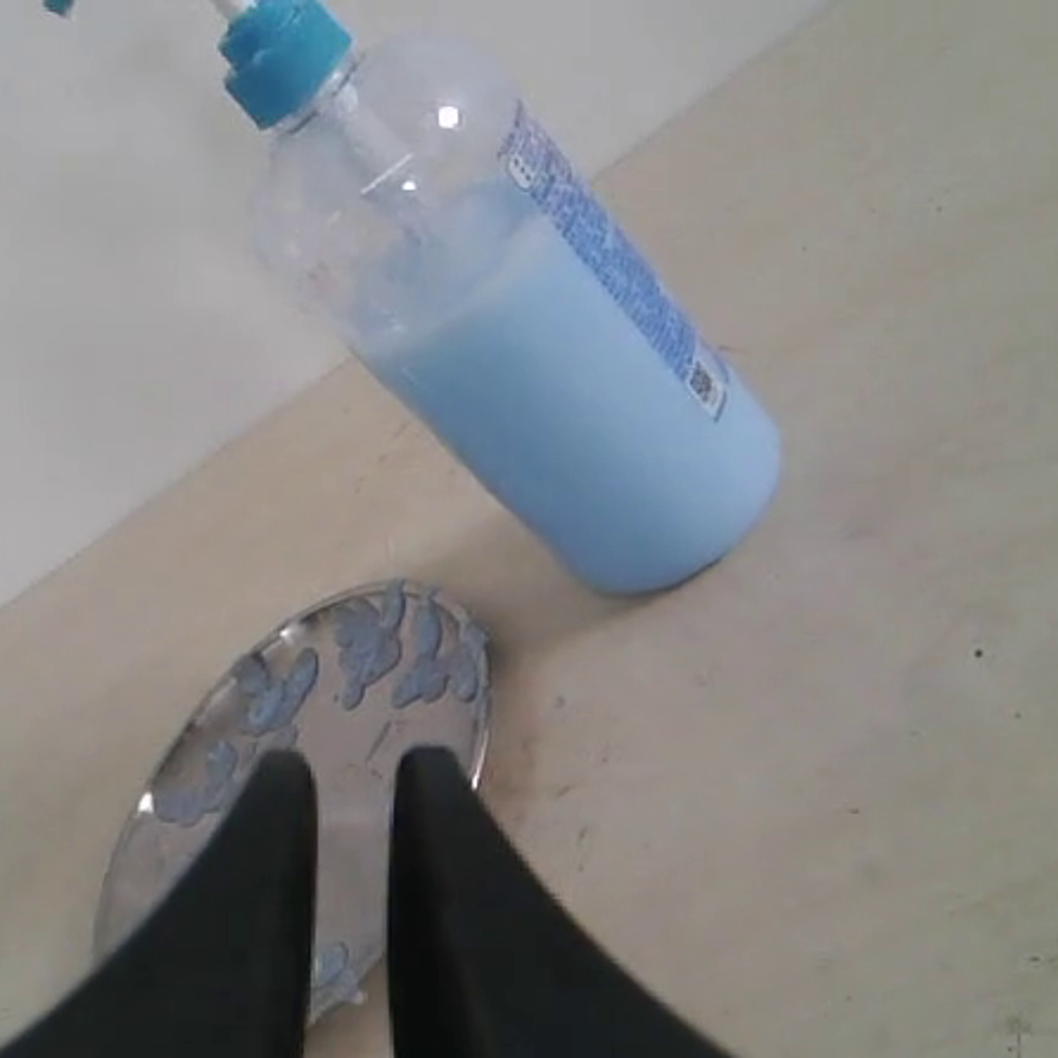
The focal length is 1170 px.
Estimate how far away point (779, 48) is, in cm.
59.6
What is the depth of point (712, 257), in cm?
51.1
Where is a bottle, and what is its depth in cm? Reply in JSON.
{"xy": [428, 219], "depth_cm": 32.2}
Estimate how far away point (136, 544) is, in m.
0.790
